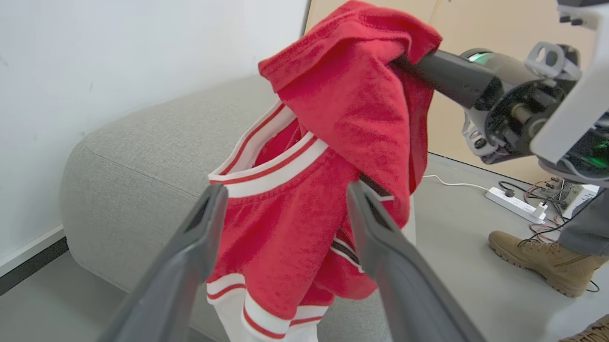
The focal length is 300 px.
Along the camera's viewing axis, the hanging clothing at (315, 180) is 16.3 cm out.
In the real scene, the hanging clothing at (315, 180) and the white power strip at (515, 204) are separated by 141.6 cm, point to point.
In camera coordinates, the white power strip at (515, 204) has a depth of 127.6 cm.
Going straight from the spot at pixel (19, 294) to the spot at pixel (483, 19) covers 186.6 cm.
Of the spot at pixel (486, 36) and the spot at pixel (559, 264), the camera is farther from the spot at pixel (486, 36).
From where the picture was taken, the spot at pixel (220, 136) is about 47.7 cm away.
Of the spot at pixel (452, 125) and the spot at pixel (178, 207), the camera is farther from the spot at pixel (452, 125).
The estimated depth of the spot at pixel (19, 294) from the camera is 50.8 cm.
